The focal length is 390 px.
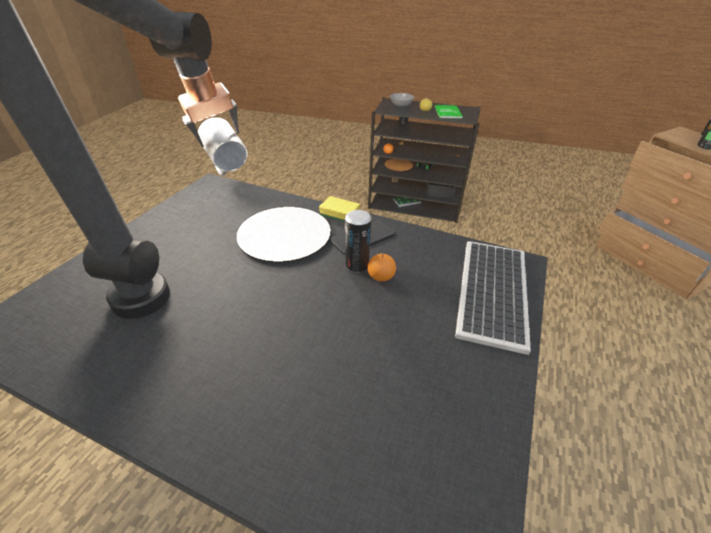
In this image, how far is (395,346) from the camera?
2.308ft

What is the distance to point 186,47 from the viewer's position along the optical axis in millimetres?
765

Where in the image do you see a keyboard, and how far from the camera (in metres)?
[494, 298], 0.782 metres

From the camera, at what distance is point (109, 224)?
25.03 inches

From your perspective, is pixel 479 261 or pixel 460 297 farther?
pixel 479 261

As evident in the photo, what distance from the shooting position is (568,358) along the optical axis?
5.776ft

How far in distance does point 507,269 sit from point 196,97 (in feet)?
2.59

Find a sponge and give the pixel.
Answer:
[337, 208]

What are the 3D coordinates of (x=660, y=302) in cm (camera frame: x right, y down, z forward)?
(161.2, 19.0, 204.6)

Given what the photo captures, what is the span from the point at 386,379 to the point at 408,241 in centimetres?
40.0

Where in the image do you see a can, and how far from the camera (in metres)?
[357, 240], 0.796 metres

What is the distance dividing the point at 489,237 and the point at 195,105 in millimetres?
2011

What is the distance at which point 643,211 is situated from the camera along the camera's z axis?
2.11 metres

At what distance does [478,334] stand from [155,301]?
614 millimetres

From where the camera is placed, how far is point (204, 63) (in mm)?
831

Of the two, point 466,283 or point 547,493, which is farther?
point 547,493

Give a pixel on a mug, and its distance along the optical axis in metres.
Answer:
[226,152], 1.060 metres

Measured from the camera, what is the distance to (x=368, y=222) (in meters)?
0.78

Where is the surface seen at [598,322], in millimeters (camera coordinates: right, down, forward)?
(1213, 277, 1933)

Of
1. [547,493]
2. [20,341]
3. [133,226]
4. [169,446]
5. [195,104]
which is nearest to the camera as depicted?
[169,446]

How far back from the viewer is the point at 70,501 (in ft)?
4.21
